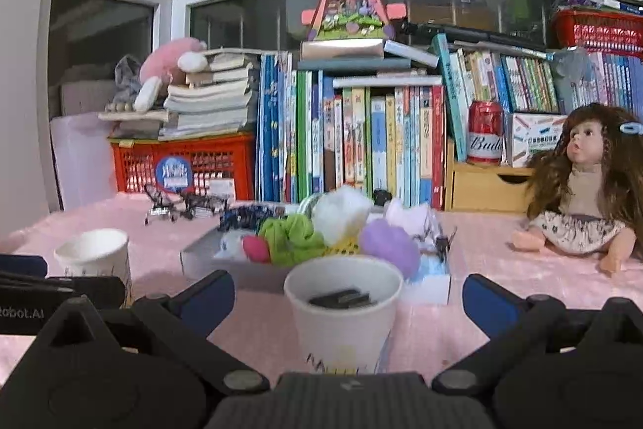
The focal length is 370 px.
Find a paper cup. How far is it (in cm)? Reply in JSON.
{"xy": [343, 342], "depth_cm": 20.3}
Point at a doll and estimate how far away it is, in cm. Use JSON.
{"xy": [596, 197], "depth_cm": 43.7}
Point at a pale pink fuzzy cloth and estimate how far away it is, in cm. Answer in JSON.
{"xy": [431, 335], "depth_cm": 30.4}
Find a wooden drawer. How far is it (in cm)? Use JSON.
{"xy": [475, 188], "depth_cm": 63.9}
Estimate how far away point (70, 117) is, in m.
0.625
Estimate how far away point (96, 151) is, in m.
0.701
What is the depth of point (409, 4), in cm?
82.1
